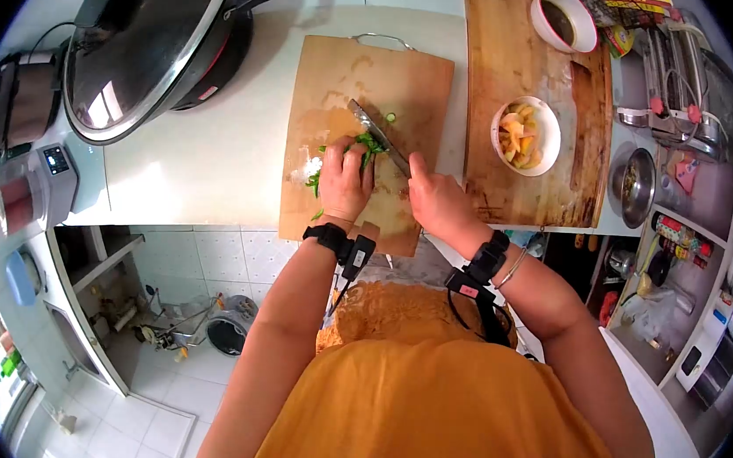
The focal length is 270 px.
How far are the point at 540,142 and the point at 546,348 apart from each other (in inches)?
12.68

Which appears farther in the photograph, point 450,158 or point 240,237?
point 240,237

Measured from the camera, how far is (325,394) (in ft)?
0.631

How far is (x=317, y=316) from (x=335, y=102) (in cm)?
31.7

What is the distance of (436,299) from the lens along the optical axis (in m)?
0.399

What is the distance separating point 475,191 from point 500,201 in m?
0.056

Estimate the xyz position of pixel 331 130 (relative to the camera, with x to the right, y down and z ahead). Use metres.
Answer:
(-0.055, -0.157, 0.406)

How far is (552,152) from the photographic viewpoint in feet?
1.182

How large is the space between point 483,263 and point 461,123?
25.3 cm

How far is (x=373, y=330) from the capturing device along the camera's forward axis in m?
0.367

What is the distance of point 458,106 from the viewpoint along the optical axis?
408 mm

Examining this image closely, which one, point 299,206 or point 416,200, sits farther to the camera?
point 299,206

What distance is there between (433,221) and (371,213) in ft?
0.490

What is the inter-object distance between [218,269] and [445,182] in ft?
4.492

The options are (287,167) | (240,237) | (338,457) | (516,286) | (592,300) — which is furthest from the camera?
(240,237)

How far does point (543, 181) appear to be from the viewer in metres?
0.443

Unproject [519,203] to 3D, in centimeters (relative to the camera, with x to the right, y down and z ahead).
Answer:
(29.3, -5.1, 45.6)

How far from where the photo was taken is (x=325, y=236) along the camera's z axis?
1.253 ft

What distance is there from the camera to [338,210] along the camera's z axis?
0.403m

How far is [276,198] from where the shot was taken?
1.459 ft

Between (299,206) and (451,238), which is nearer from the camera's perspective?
(451,238)

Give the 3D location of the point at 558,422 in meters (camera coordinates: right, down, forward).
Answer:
(0.157, 0.154, 0.133)

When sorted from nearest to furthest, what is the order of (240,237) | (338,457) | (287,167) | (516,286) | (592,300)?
1. (338,457)
2. (516,286)
3. (287,167)
4. (592,300)
5. (240,237)
